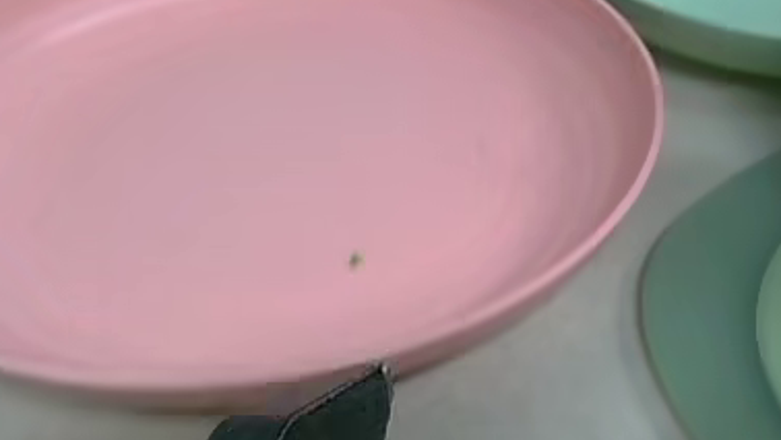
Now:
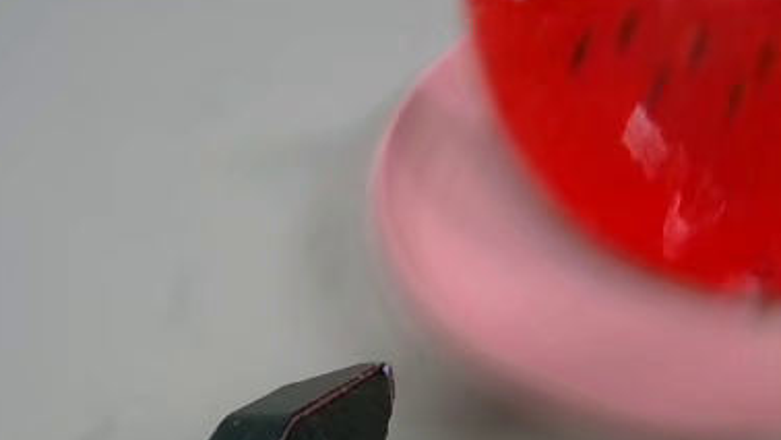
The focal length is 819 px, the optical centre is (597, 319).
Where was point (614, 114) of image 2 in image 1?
moved
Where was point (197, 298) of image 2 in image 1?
out of view
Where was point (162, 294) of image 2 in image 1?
out of view
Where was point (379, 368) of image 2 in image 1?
on the gripper
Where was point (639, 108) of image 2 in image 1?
moved
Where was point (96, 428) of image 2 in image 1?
out of view
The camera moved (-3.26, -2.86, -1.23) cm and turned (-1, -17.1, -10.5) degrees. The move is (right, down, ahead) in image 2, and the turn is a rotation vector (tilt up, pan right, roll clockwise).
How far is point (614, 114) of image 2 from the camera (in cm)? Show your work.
In image 1: it moved, so can't triangulate
Depth ≈ 21.5 cm
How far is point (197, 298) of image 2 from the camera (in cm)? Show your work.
In image 1: out of view, so can't triangulate
Depth ≈ 23.9 cm
